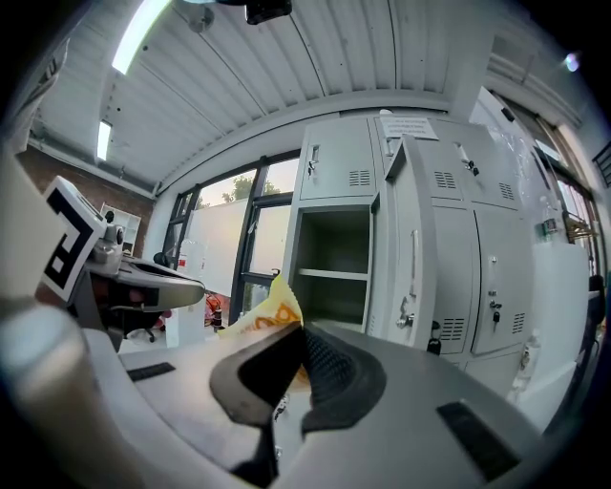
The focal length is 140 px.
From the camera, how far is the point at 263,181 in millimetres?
1633

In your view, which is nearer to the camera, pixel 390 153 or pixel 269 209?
pixel 390 153

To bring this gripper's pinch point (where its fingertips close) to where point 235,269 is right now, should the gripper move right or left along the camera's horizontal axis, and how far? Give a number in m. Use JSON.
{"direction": "left", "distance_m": 0.731}

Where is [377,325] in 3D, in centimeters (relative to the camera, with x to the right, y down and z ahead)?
(13.8, 14.9, 24.1)

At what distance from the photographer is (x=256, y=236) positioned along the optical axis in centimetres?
149.8

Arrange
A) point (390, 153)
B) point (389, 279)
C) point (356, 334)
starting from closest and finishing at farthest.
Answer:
point (356, 334) < point (389, 279) < point (390, 153)

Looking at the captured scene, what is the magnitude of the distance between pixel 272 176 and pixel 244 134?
0.664 meters

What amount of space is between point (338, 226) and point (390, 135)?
0.472m

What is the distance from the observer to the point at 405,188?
20.7 cm

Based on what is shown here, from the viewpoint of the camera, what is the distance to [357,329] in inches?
19.50

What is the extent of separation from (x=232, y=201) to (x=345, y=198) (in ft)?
6.031

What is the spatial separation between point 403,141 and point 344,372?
0.289 m

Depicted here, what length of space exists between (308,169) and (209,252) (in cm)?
191.2

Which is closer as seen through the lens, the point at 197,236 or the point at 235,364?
the point at 235,364

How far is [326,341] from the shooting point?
78 mm

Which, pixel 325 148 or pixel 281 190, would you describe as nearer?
pixel 325 148

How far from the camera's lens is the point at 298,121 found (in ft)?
4.171

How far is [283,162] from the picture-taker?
5.352ft

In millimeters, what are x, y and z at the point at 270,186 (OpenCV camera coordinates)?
(-417, -725, 1606)

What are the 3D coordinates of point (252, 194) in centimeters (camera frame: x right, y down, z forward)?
(-61.8, -62.0, 155.7)

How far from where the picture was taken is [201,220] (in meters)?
2.053

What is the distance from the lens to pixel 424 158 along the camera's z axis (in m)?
0.364

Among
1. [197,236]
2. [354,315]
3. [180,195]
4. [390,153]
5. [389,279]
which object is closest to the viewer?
[389,279]

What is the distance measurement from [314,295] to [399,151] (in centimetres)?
76.6

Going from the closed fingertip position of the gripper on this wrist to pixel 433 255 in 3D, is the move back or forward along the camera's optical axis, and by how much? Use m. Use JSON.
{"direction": "forward", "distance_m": 0.022}

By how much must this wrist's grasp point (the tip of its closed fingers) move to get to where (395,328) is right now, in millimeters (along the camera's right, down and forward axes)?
(148, 73, 82)

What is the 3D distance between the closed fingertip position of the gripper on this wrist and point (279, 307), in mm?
15
